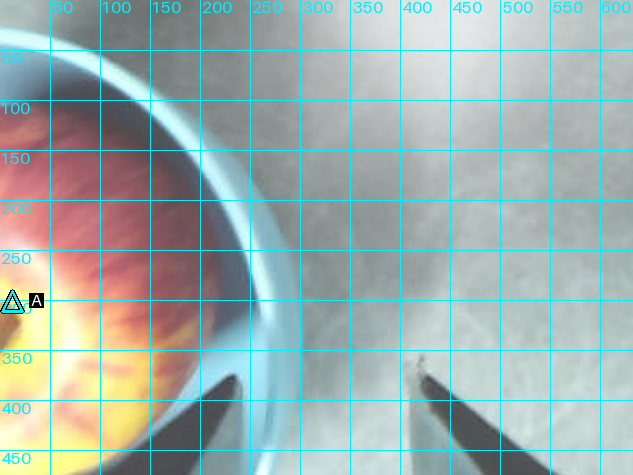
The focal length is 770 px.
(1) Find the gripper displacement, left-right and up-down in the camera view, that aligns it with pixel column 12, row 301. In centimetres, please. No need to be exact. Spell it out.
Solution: six centimetres to the left; one centimetre up
